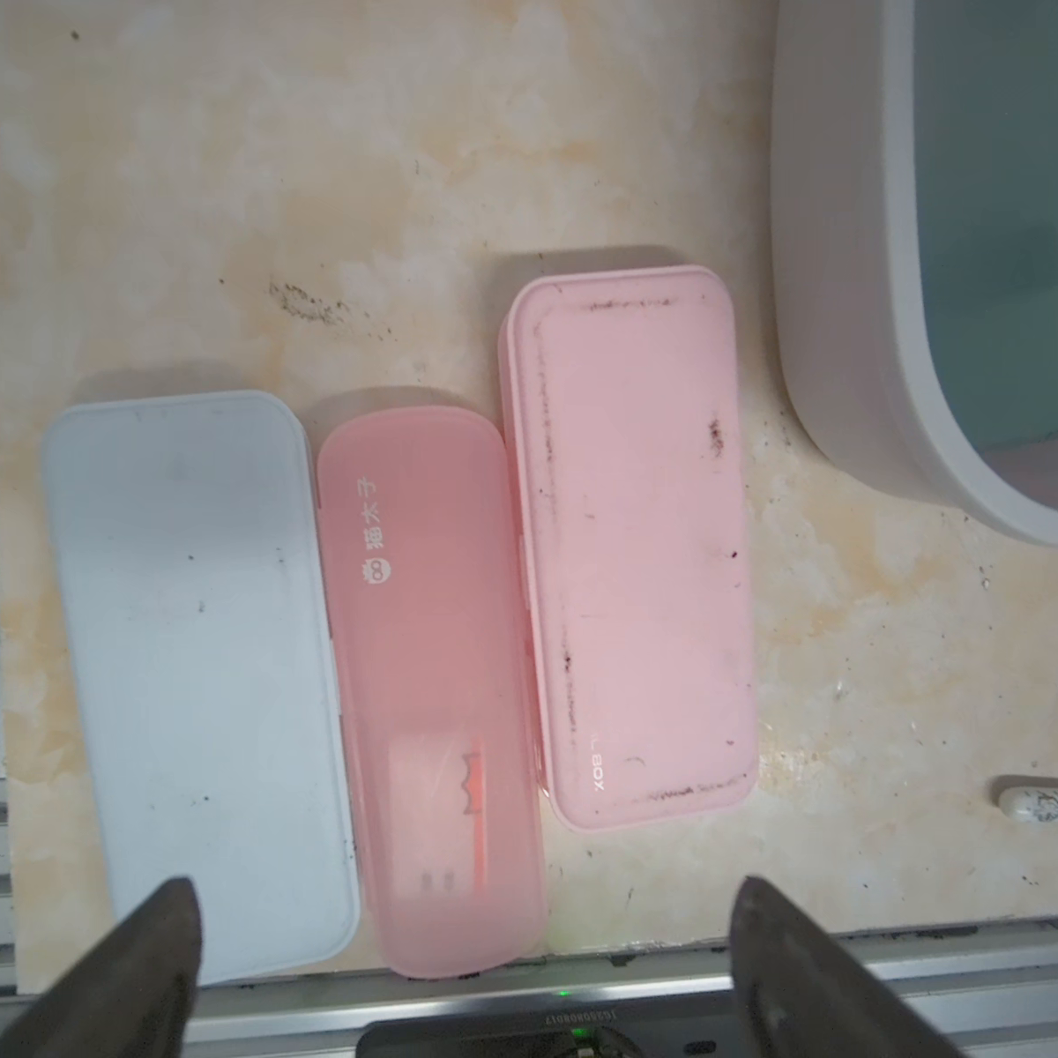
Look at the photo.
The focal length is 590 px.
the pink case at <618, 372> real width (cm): 8.7
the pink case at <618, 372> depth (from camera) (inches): 8.7
